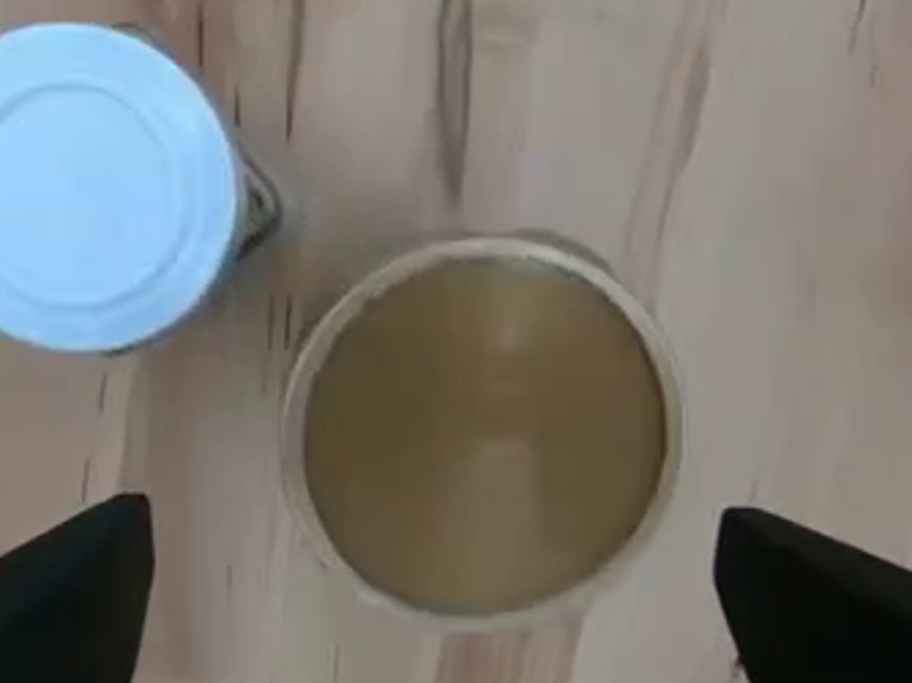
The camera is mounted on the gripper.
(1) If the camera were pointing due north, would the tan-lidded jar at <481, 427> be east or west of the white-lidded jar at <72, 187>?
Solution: east
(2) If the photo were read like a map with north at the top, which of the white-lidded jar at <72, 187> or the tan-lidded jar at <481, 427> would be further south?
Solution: the tan-lidded jar
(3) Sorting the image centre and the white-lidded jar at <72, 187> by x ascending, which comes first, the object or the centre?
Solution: the object
